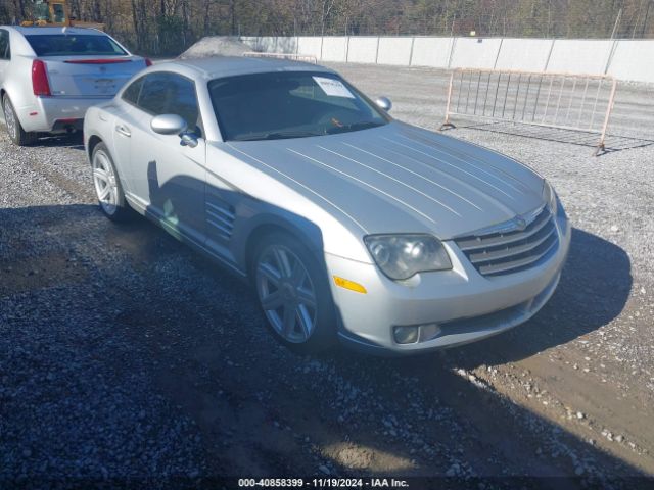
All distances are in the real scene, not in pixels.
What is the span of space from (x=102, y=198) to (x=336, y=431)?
3825 millimetres

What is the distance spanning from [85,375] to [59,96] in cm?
576

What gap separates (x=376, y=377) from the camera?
309 cm

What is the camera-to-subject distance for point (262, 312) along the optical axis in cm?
349

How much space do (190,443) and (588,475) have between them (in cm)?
188

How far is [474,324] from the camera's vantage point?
2912 mm

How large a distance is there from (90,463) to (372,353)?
4.78ft

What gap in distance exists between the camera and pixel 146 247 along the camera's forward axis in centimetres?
473

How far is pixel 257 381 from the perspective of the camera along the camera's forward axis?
9.91ft

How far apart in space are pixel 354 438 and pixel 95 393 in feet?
4.66

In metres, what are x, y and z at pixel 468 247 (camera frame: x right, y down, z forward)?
(0.76, 0.01, 2.84)

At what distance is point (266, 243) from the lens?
128 inches

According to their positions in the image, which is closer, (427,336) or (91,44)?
(427,336)

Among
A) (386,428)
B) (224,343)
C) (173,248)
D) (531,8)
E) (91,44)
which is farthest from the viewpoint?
(531,8)

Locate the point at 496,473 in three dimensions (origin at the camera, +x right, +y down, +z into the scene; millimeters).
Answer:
(783, 1057, 2438)

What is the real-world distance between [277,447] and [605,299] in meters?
2.86

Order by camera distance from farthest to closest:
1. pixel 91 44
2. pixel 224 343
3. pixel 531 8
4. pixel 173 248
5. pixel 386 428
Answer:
pixel 531 8 > pixel 91 44 > pixel 173 248 > pixel 224 343 > pixel 386 428

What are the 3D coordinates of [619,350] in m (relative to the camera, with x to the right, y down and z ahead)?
(1.90, 0.68, 3.41)

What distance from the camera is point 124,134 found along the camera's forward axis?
4684mm

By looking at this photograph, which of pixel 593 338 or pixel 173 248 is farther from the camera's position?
pixel 173 248

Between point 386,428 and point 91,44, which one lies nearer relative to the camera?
point 386,428

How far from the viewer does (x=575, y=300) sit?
13.1 ft

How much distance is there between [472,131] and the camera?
35.0 ft
